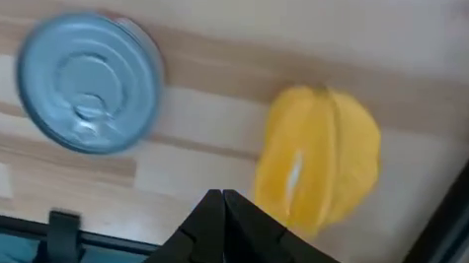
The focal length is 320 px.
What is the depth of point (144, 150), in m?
0.237
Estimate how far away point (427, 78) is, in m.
0.200
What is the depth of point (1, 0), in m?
0.198
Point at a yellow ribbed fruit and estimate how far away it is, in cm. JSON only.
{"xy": [321, 158], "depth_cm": 16.5}
